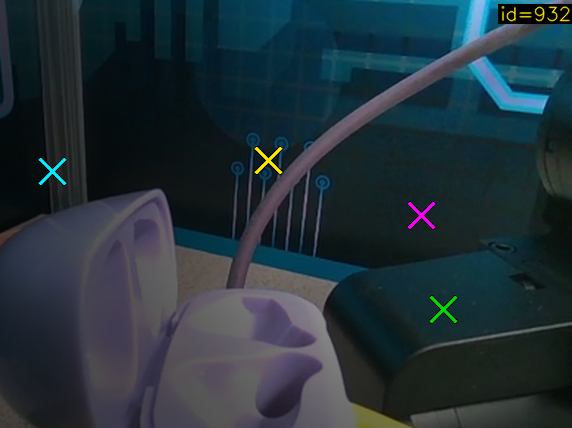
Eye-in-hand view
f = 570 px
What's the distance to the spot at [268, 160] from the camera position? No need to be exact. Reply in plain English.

Seen from the camera, the spot at [268, 160] lies at a depth of 71 cm.

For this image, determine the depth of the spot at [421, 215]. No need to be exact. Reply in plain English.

The scene depth at the spot at [421, 215] is 67 cm.

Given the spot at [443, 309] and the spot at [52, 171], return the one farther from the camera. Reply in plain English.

Out of the spot at [443, 309] and the spot at [52, 171], the one further from the camera is the spot at [52, 171].

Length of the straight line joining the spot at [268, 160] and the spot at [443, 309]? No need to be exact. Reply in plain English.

As the crow flies, the spot at [268, 160] to the spot at [443, 309] is 59 cm.

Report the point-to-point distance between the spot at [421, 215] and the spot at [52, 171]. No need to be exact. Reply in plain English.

The spot at [421, 215] and the spot at [52, 171] sit about 50 cm from each other.

